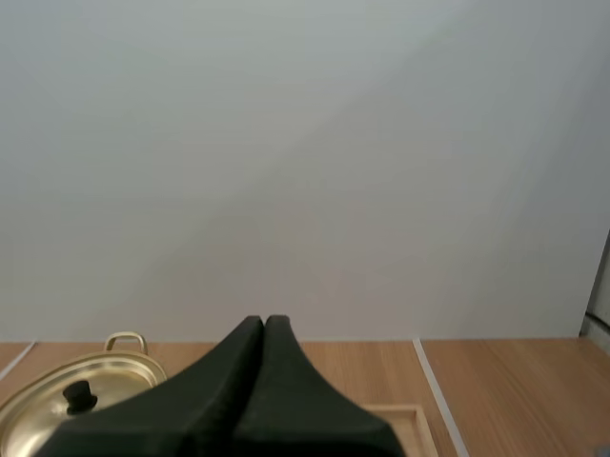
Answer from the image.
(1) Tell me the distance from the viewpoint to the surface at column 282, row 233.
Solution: Around 0.513 m.
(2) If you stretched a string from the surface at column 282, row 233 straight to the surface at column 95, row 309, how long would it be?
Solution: Somewhere around 0.320 m.
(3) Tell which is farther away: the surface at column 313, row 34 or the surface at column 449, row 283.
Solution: The surface at column 449, row 283 is farther.
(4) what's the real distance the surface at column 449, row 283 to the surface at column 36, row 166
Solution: ~0.588 m
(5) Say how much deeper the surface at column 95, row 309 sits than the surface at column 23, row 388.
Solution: Estimated 0.168 m.
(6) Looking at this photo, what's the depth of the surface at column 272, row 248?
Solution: 0.521 m, roughly.
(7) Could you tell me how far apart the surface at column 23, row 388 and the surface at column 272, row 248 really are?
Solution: About 0.323 m, straight-line.
